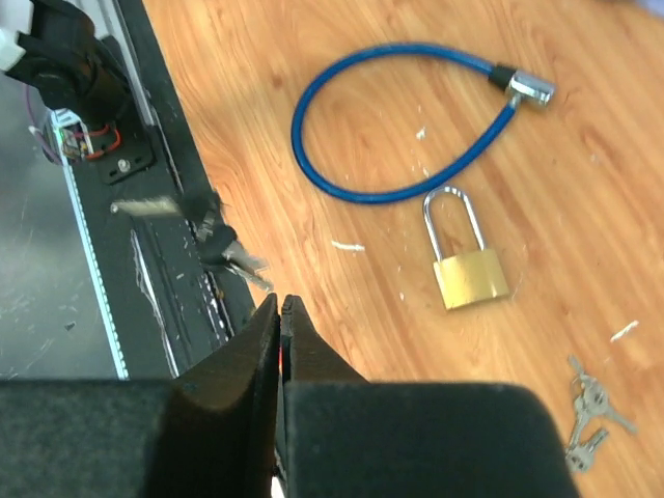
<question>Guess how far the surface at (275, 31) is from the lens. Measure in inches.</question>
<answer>20.3</answer>
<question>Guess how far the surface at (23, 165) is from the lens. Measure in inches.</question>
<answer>21.2</answer>
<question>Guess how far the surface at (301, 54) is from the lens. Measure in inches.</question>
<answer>19.9</answer>
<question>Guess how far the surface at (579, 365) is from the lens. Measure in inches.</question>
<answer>15.5</answer>
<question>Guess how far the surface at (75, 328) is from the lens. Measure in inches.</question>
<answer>18.8</answer>
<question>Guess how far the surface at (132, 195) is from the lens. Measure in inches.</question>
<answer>19.7</answer>
